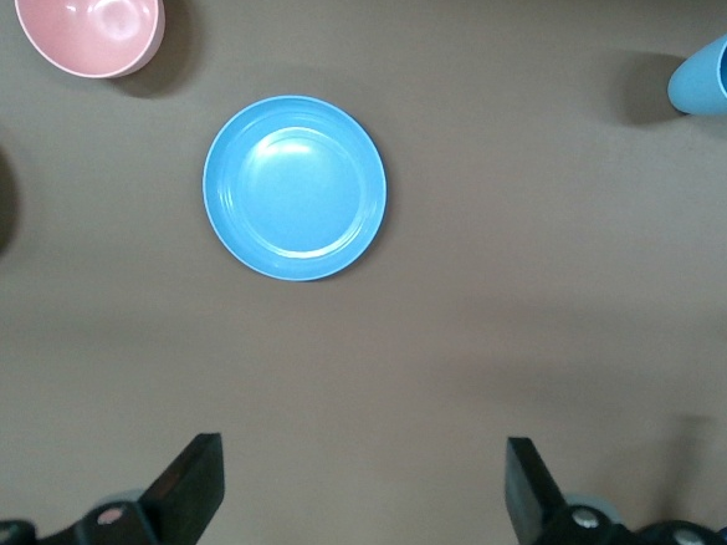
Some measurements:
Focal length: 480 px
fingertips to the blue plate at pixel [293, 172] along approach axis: 39.1 cm
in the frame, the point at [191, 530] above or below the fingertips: below
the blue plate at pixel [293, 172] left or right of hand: left
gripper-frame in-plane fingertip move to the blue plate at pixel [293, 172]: 10.5 cm left, 12.8 cm up
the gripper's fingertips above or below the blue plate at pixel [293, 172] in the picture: below
